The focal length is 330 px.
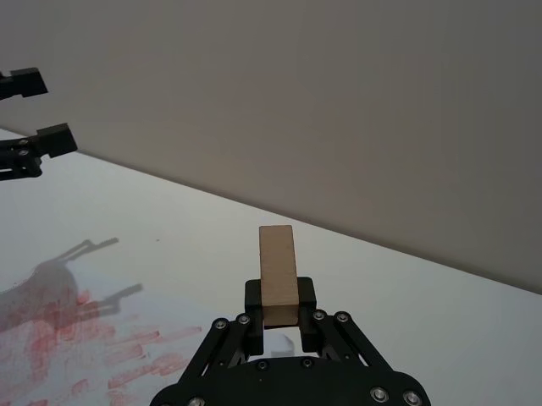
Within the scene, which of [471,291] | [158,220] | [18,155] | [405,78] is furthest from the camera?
[158,220]

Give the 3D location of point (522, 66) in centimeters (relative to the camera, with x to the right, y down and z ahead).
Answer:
(19.1, -10.4, 25.1)

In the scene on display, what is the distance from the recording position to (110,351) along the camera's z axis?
29.8cm

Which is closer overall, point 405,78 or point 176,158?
point 405,78

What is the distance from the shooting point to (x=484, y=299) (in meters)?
0.34

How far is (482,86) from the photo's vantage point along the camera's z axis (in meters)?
0.27

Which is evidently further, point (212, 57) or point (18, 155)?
point (212, 57)

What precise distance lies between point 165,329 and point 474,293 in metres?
0.31

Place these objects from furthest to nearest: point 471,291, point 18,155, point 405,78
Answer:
point 471,291 → point 405,78 → point 18,155

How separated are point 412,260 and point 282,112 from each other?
0.736 feet

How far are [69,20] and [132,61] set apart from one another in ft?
0.33

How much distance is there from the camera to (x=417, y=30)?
10.63 inches

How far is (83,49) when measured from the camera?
1.518 feet

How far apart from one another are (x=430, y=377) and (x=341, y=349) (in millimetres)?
208

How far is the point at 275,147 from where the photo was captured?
1.323ft

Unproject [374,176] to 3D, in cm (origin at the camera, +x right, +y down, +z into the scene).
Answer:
(11.2, -2.9, 36.0)

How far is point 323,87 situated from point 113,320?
1.012ft

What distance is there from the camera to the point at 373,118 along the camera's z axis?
12.87 inches

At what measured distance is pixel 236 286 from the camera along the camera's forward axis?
354 millimetres

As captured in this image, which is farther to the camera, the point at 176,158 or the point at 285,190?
the point at 176,158

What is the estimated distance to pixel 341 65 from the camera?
313 mm

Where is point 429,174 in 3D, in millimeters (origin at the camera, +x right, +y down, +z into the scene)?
(158, -28, 330)

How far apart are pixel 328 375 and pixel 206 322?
237 millimetres
